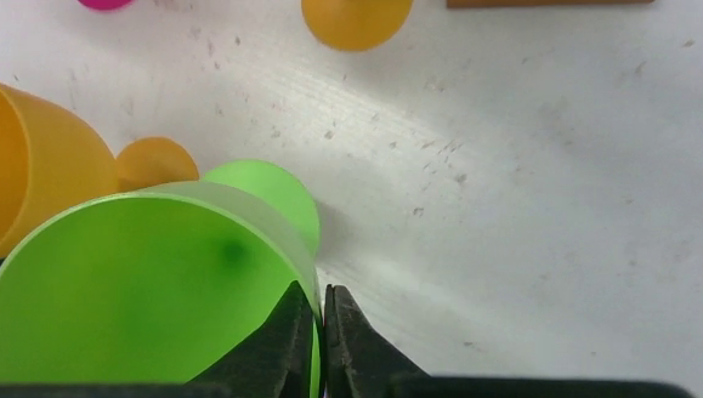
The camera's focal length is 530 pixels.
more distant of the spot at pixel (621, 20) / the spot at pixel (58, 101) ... the spot at pixel (58, 101)
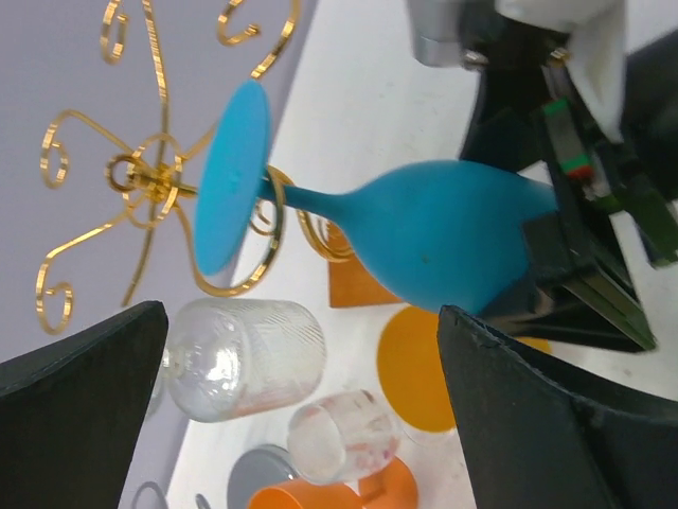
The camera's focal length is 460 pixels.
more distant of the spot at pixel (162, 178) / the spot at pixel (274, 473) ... the spot at pixel (274, 473)
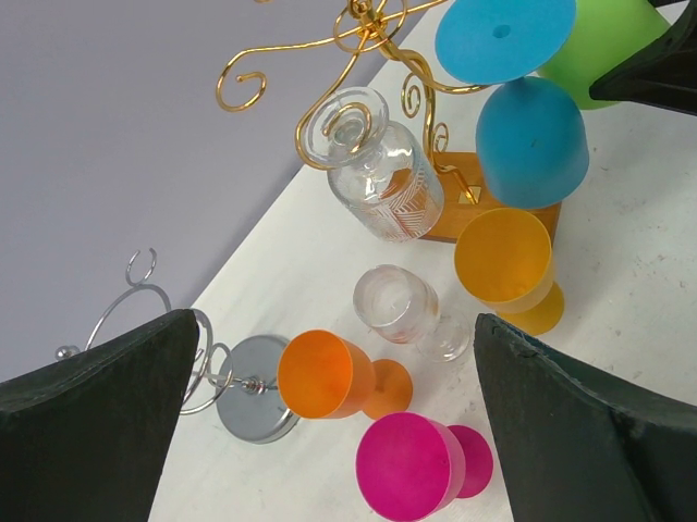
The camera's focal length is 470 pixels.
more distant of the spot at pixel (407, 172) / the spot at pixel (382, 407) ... the spot at pixel (382, 407)
